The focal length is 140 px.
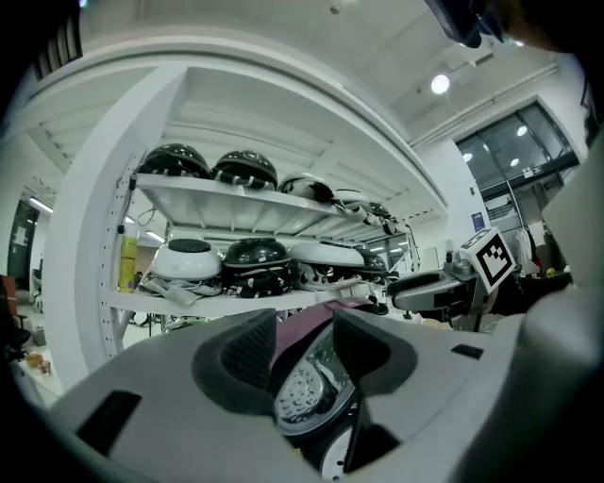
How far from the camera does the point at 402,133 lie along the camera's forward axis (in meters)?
3.093

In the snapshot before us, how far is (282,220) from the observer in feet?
2.851

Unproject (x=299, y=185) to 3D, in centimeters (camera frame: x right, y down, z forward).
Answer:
(-1.6, -26.3, 67.6)

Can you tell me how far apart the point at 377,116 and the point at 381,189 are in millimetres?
1455

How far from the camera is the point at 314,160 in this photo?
167.6cm

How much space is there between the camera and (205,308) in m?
0.364

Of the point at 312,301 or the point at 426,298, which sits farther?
the point at 312,301

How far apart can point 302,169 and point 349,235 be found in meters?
1.108

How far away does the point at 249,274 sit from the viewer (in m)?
0.469

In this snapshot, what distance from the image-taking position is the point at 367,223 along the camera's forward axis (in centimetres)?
74.8

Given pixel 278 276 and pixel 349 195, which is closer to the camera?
pixel 278 276

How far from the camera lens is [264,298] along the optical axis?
465 millimetres

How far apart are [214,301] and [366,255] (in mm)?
834

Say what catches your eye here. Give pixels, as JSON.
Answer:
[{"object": "lid", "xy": [302, 391]}]

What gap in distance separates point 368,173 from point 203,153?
221.4 cm

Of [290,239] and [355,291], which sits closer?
[355,291]

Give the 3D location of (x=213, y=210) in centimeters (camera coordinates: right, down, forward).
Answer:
(-46.4, -14.6, 66.8)

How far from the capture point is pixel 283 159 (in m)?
1.616
